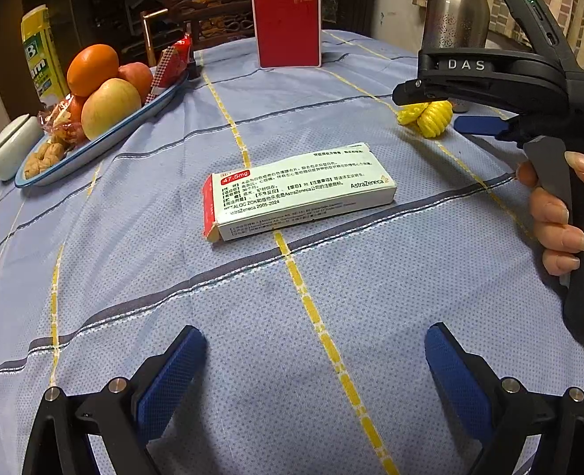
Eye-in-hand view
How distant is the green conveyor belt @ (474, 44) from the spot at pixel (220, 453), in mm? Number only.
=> Not in this picture
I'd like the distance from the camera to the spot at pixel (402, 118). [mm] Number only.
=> 214
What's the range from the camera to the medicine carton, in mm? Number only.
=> 142
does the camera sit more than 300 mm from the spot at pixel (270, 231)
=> Nope
